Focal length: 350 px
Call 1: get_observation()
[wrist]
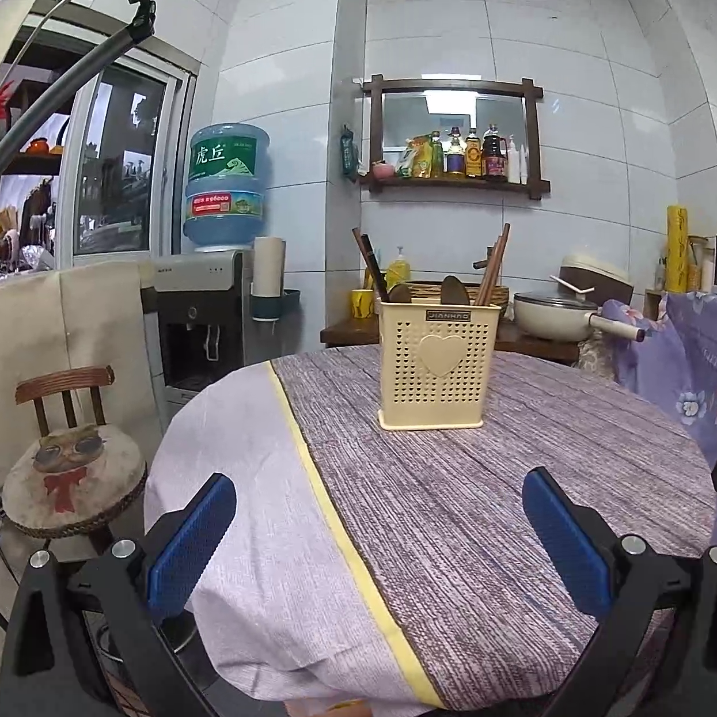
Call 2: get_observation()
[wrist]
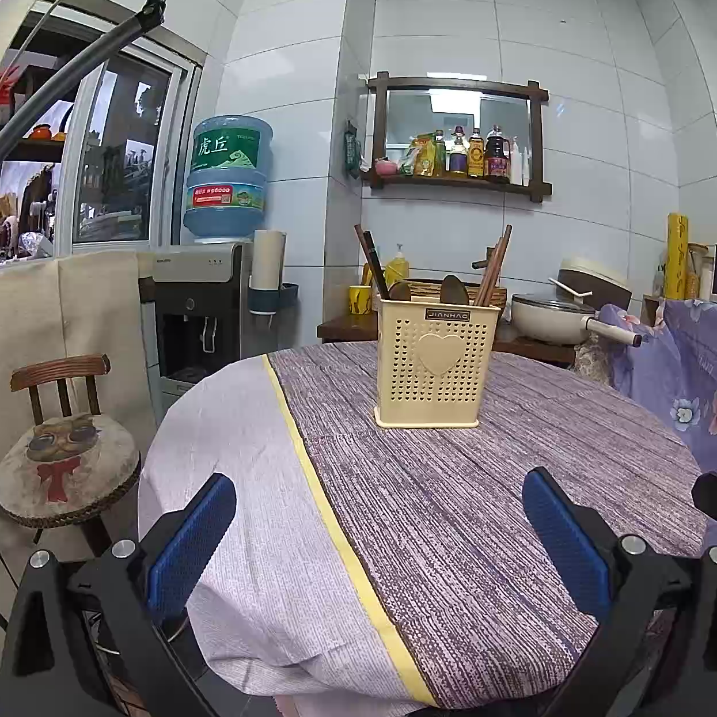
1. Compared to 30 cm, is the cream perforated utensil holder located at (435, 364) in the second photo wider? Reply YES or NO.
NO
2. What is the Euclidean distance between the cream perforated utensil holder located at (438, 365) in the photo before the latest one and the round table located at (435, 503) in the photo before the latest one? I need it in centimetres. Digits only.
17.0
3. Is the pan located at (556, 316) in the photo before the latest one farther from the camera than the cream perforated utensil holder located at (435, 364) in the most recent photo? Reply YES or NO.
YES
